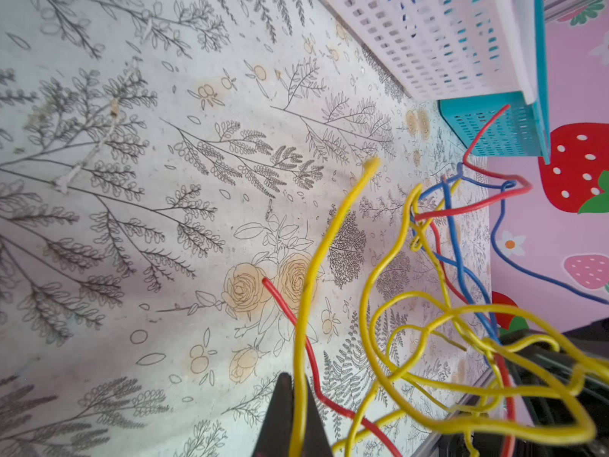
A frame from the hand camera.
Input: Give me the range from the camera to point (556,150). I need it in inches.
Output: 23.2 inches
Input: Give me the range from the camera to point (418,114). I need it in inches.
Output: 13.3 inches
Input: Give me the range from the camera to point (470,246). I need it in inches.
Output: 19.0 inches
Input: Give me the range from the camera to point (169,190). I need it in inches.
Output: 4.6 inches
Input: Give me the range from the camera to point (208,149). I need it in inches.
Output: 5.2 inches
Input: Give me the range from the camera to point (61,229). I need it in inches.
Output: 3.6 inches
